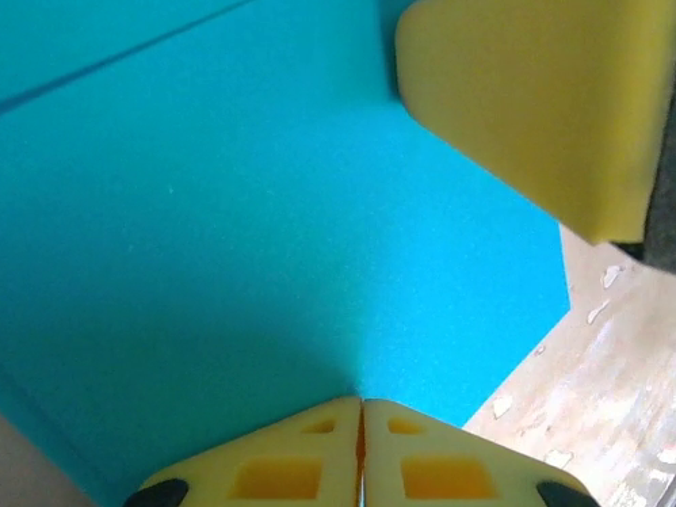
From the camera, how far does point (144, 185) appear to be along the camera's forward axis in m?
0.061

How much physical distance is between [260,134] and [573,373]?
11.5 centimetres

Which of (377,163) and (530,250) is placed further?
(530,250)

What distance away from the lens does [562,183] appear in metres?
0.060

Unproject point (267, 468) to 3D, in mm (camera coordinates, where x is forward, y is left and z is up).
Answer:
(73, 10, -29)

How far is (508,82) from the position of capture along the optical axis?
0.195ft

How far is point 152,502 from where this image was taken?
0.204ft

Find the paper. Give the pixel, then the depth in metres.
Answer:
(202,241), 0.067 metres

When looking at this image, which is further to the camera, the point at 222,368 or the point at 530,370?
the point at 530,370

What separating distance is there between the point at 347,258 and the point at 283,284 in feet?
0.037

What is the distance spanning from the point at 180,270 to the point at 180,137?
1.6 cm

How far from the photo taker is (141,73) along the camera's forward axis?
57 millimetres

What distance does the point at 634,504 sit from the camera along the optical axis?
0.204m

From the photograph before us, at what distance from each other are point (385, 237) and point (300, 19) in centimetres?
3.5

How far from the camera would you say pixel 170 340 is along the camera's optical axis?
68 mm

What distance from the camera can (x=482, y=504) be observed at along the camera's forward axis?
0.061 m

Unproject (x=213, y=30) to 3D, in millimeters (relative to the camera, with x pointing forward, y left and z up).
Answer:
(60, 14, 25)
